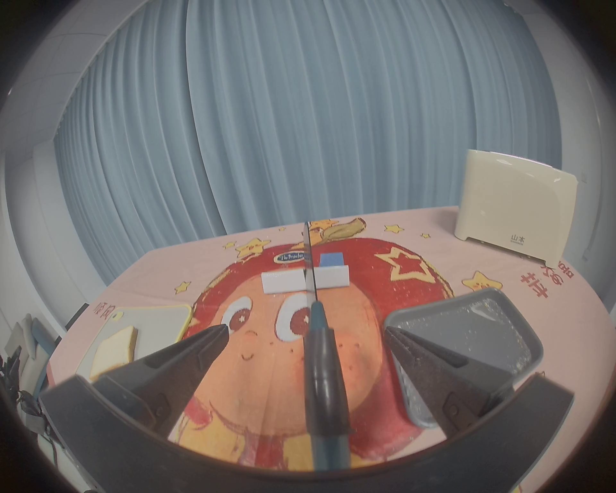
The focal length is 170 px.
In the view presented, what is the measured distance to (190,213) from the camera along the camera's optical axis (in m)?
0.948

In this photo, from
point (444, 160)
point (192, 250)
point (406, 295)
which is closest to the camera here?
point (406, 295)

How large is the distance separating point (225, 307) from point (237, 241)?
0.228 metres

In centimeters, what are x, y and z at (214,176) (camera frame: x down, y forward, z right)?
(-38.7, 80.8, -51.5)

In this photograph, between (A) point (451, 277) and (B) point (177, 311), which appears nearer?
(A) point (451, 277)

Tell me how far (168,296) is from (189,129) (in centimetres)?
95.3

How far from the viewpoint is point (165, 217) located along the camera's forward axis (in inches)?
39.87

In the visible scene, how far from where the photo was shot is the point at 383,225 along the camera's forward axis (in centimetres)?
34.1

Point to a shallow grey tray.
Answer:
(475, 334)

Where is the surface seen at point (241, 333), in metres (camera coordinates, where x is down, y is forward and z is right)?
(0.099, 0.169, -0.075)

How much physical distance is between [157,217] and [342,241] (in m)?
1.428

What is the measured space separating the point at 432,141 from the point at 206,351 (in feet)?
3.712

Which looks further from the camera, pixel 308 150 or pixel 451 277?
pixel 308 150

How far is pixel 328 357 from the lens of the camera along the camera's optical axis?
8.6 cm

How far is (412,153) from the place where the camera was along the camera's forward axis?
740mm

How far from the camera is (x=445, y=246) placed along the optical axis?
234mm

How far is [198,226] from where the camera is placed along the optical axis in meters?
0.994

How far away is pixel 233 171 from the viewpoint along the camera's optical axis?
835mm
